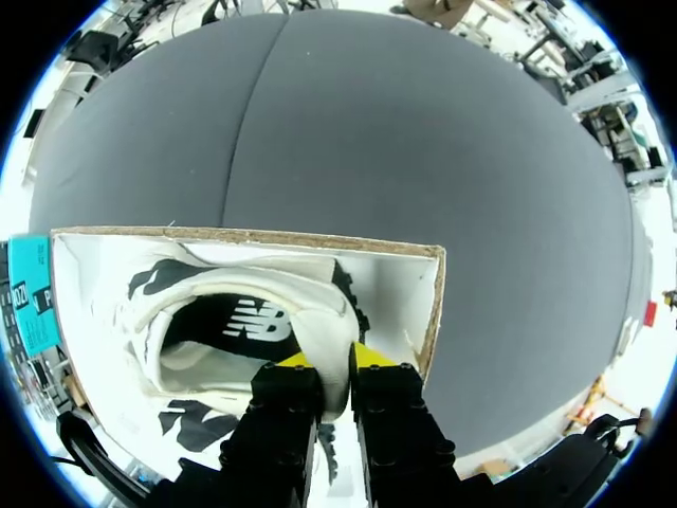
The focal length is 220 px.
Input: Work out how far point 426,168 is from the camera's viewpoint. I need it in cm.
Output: 18.9
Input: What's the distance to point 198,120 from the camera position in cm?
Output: 17.5
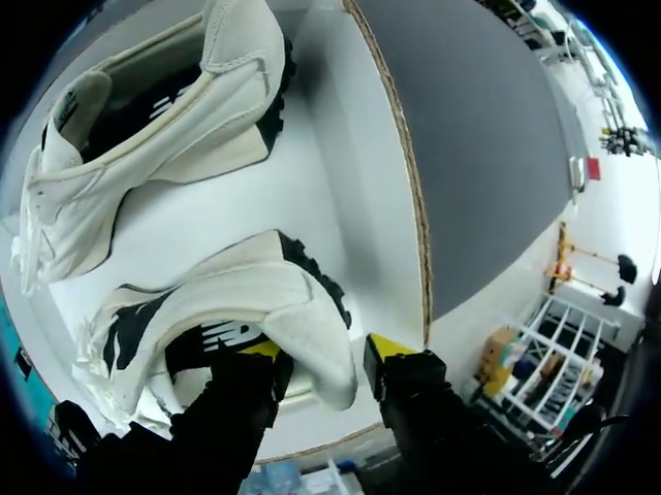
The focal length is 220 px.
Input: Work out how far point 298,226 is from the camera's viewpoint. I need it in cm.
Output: 16.6
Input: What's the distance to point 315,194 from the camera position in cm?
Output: 16.5
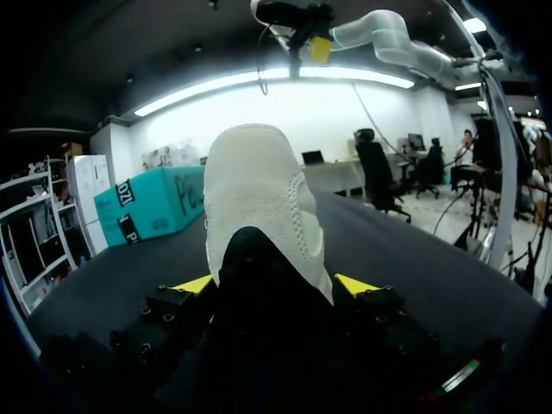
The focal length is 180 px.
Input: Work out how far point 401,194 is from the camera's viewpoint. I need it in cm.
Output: 177.1
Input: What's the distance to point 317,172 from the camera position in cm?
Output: 316.4
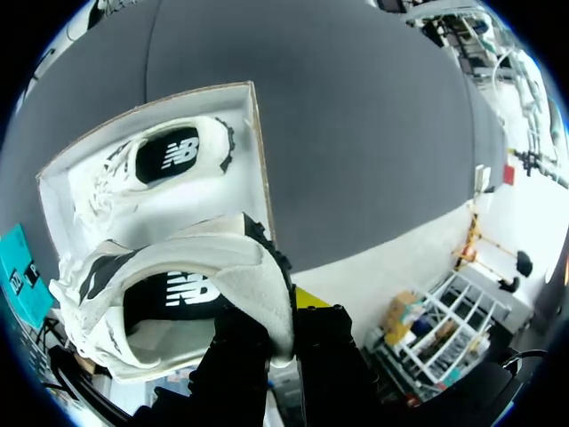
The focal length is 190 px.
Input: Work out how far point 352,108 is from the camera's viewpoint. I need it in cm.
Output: 29.7
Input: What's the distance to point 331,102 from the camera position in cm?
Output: 28.3
